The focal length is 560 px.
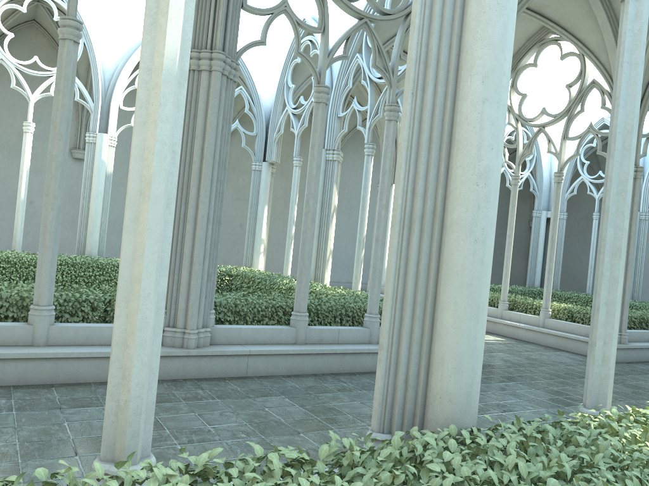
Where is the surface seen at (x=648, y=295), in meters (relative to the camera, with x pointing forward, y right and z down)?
(23.80, 13.73, 2.21)

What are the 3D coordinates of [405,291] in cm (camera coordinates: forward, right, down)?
(308, 44, 27)

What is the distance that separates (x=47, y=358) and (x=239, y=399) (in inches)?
83.4

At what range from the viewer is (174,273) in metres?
7.03

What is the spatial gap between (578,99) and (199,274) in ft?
34.0

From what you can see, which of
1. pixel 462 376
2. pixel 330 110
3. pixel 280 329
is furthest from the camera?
pixel 330 110

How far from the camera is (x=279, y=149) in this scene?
1642 cm

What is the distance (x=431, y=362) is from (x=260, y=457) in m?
1.13

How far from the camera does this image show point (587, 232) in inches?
1043

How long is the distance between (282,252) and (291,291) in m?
9.56

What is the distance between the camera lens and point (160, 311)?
8.01 feet

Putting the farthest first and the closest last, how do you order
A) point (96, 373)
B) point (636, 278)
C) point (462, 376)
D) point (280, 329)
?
point (636, 278)
point (280, 329)
point (96, 373)
point (462, 376)

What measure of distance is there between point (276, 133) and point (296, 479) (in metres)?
14.5

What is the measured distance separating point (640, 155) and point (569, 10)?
349cm

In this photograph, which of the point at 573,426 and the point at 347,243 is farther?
the point at 347,243

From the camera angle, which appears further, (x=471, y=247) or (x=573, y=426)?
(x=573, y=426)

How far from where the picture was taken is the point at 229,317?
25.8ft

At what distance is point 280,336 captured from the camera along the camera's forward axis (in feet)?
25.7

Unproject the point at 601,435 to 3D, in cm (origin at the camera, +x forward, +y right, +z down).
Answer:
(311, 153, 107)

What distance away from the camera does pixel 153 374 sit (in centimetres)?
243

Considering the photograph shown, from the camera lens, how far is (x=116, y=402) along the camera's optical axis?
7.74ft

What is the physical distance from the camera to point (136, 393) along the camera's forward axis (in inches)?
92.1
